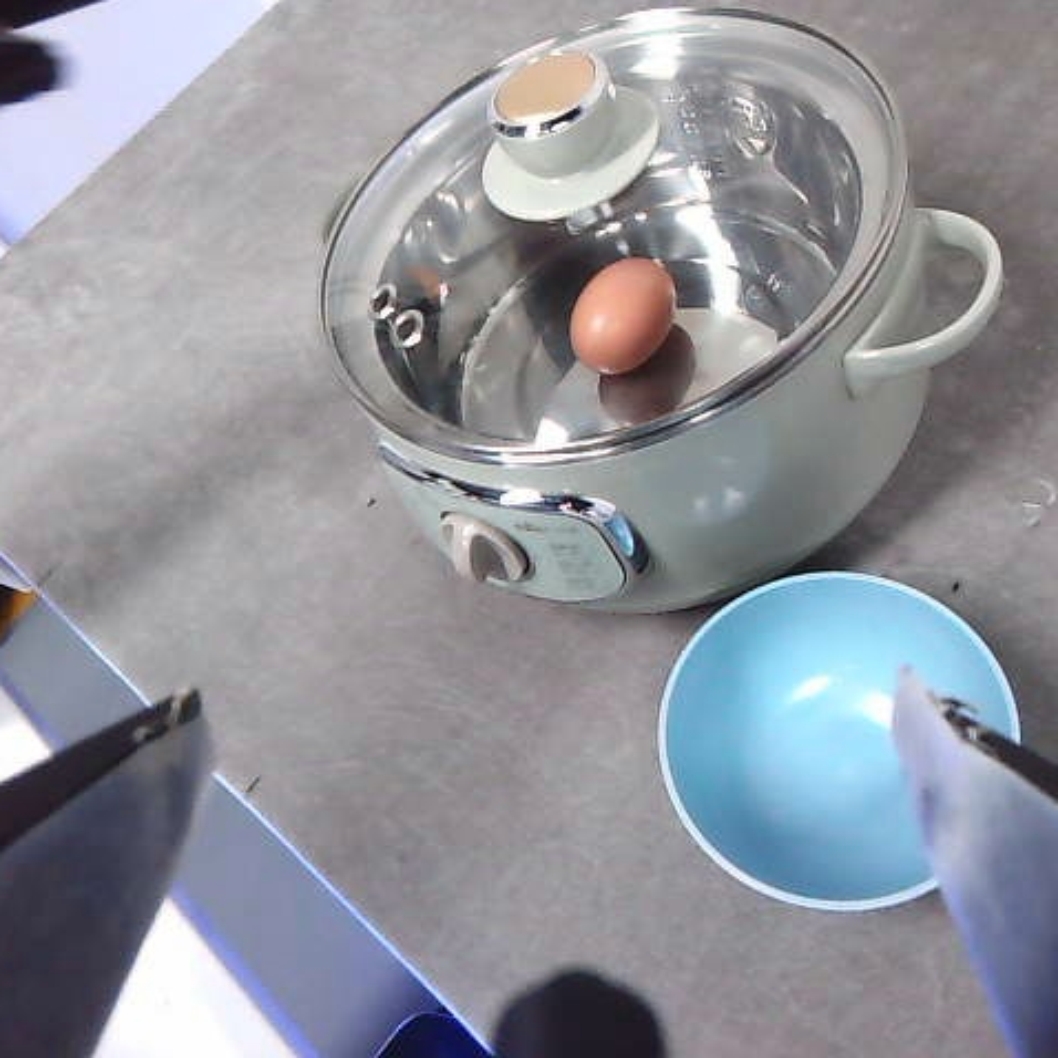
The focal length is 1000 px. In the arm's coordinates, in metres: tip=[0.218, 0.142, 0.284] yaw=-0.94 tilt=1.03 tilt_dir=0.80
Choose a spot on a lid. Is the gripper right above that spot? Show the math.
Lid: at (744, 162)
Going straight down, the gripper lands at: (769, 1052)
Error right in the picture ≈ 0.040 m (as if seen from straight overhead; perspective puts the point's pixel left of the landing spot)
Error up in the picture ≈ 0.320 m
Picture right, in the arm's axes = (cos(yaw), sin(yaw)) = (cos(-0.94), sin(-0.94)) = (0.590, -0.808)
Picture up, in the arm's axes = (-sin(yaw), cos(yaw)) = (0.808, 0.590)
Move = error right × picture right + error up × picture up = 0.040 × (0.590, -0.808) + 0.320 × (0.808, 0.590) = (0.282, 0.156) m
New position = tip + move = (0.218, 0.142) + (0.282, 0.156) = (0.500, 0.298) m
Distance to move = √(0.282² + 0.156²) = 0.322 m
Lined up (within 0.02 m)? 0.322 ≥ 0.02, so no
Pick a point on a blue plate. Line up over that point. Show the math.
Blue plate: at (782, 775)
Going straight down, the gripper lands at: (769, 1052)
Error right in the picture ≈ 0.017 m
Error up in the picture ≈ 0.091 m
Picture right, in the arm's axes = (cos(yaw), sin(yaw)) = (cos(-0.94), sin(-0.94)) = (0.590, -0.808)
Picture up, in the arm's axes = (-sin(yaw), cos(yaw)) = (0.808, 0.590)
Move = error right × picture right + error up × picture up = 0.017 × (0.590, -0.808) + 0.091 × (0.808, 0.590) = (0.084, 0.040) m
New position = tip + move = (0.218, 0.142) + (0.084, 0.040) = (0.302, 0.182) m
Distance to move = √(0.084² + 0.040²) = 0.093 m
Already lined up (within 0.02 m)? 0.093 ≥ 0.02, so no
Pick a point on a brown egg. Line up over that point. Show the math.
Brown egg: at (620, 322)
Going straight down, the gripper lands at: (769, 1052)
Error right in the picture ≈ -0.023 m
Error up in the picture ≈ 0.269 m
Picture right, in the arm's axes = (cos(yaw), sin(yaw)) = (cos(-0.94), sin(-0.94)) = (0.590, -0.808)
Picture up, in the arm's axes = (-sin(yaw), cos(yaw)) = (0.808, 0.590)
Move = error right × picture right + error up × picture up = -0.023 × (0.590, -0.808) + 0.269 × (0.808, 0.590) = (0.204, 0.177) m
New position = tip + move = (0.218, 0.142) + (0.204, 0.177) = (0.422, 0.319) m
Distance to move = √(0.204² + 0.177²) = 0.270 m
Already lined up (within 0.02 m)? 0.270 ≥ 0.02, so no
